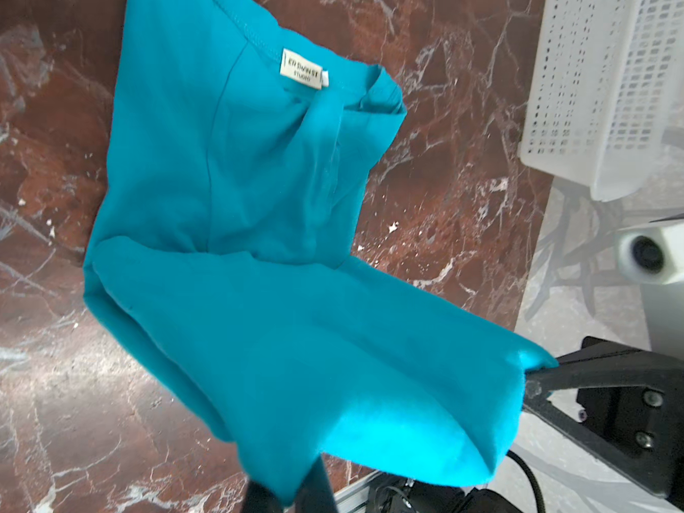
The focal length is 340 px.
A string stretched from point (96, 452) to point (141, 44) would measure 25.1 cm.
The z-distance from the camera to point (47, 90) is 15.9 cm.
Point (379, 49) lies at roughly 31.2 cm from the camera.
